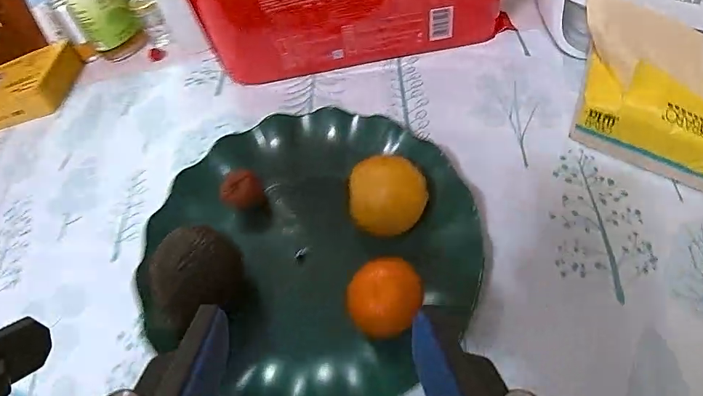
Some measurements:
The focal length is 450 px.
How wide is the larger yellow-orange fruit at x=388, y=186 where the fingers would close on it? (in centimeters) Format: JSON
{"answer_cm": 5.1}

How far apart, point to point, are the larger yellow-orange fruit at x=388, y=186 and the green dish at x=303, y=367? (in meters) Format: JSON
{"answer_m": 0.125}

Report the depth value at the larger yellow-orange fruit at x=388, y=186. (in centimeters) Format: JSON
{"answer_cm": 27.6}

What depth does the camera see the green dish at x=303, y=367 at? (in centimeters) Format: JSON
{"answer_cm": 26.4}

